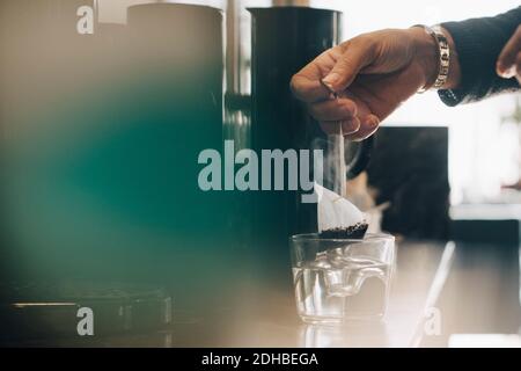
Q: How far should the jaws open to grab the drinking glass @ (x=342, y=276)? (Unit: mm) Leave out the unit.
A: 81
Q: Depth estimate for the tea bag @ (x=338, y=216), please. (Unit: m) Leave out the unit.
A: 0.986
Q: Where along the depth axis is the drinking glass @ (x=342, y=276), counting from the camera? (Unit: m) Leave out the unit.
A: 0.980
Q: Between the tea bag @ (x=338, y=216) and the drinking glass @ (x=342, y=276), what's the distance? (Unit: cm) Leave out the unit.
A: 4.9
